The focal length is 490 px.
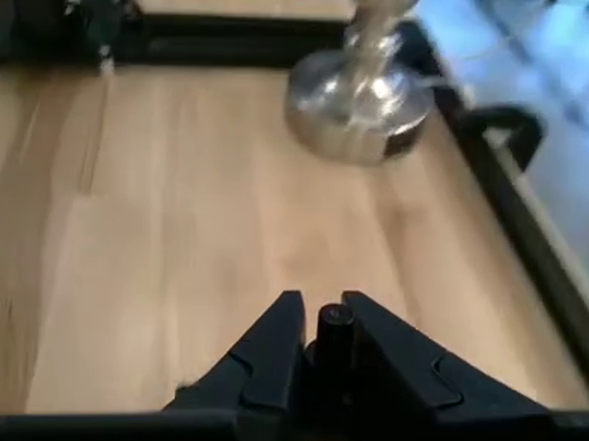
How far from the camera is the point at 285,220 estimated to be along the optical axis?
1.182 feet

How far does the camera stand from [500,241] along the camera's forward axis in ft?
1.222

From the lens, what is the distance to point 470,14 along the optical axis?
274.1cm

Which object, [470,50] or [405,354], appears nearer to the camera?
[405,354]

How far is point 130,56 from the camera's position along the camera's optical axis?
461mm

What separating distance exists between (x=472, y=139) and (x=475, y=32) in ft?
8.140

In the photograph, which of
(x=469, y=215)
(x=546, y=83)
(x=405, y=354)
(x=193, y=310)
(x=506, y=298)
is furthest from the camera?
(x=546, y=83)

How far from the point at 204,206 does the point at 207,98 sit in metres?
0.137

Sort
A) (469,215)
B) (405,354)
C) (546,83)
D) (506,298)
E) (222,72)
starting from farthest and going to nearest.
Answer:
(546,83) > (222,72) > (469,215) > (506,298) > (405,354)

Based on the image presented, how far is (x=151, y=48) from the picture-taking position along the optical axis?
466mm

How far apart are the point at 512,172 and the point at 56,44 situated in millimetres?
417

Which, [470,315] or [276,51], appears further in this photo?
[276,51]

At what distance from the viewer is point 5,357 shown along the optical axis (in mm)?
264

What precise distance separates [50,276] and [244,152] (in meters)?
0.178

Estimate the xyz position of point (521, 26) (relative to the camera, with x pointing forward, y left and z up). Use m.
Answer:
(2.708, -1.241, 1.062)

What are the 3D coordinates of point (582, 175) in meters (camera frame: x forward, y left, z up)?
(1.897, -1.100, 0.173)

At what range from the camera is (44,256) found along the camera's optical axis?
0.311 metres

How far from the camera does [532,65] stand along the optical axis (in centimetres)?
241.9

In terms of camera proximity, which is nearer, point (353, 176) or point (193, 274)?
point (193, 274)

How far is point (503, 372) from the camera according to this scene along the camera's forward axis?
0.299 meters

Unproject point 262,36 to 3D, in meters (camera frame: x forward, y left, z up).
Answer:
(0.507, 0.033, 0.190)

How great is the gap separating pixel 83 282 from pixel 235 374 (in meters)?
0.267

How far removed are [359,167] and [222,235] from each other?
0.136 metres
